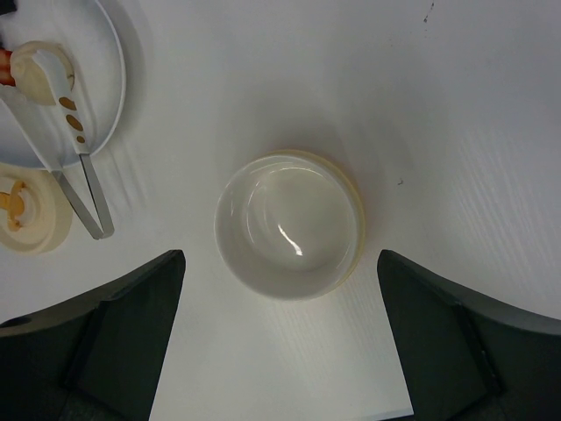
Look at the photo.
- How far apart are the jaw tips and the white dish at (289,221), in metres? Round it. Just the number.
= 0.16
